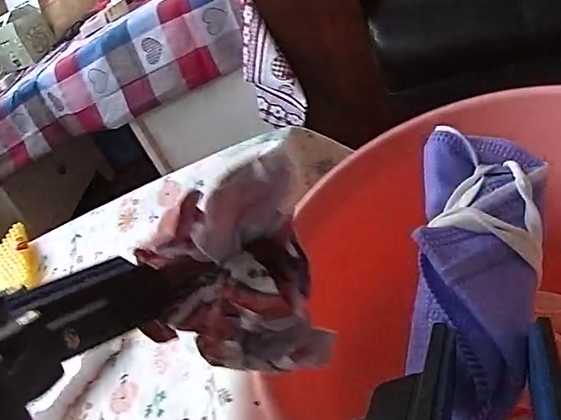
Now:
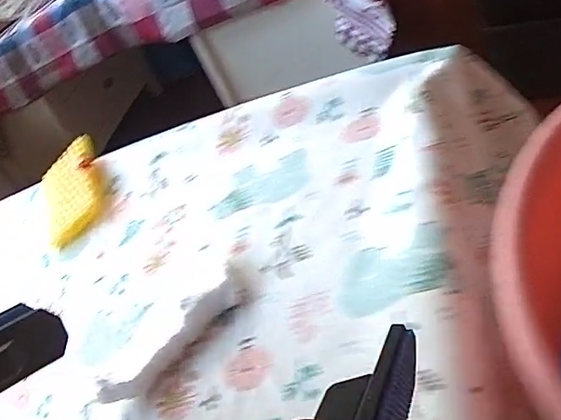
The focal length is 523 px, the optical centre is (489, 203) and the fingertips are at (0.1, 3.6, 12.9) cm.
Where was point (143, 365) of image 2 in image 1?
[54, 398]
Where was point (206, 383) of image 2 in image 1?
[97, 410]
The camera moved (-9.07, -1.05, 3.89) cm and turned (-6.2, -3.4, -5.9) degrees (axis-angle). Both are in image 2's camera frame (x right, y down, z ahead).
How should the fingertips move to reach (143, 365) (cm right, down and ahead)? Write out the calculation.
Same point in image 1: (54, 398)
Lens distortion: too large to triangulate
Depth ≈ 19.3 cm
Right of the camera ≈ -16.0 cm
Down from the camera ≈ 7.5 cm
From the fingertips = (right, down, depth) - fingertips = (-16.0, 7.5, 19.3) - (0.1, 3.6, 12.9) = (-16.1, 3.9, 6.4) cm
Would closing now pinch that exact spot? no
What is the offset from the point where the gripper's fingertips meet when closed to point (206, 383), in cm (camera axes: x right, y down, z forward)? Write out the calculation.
Same point in image 1: (97, 410)
Lens distortion: too large to triangulate
Depth ≈ 19.7 cm
Right of the camera ≈ -12.6 cm
Down from the camera ≈ 8.0 cm
From the fingertips = (right, down, depth) - fingertips = (-12.6, 8.0, 19.7) - (0.1, 3.6, 12.9) = (-12.7, 4.4, 6.8) cm
Would closing now pinch that exact spot? no
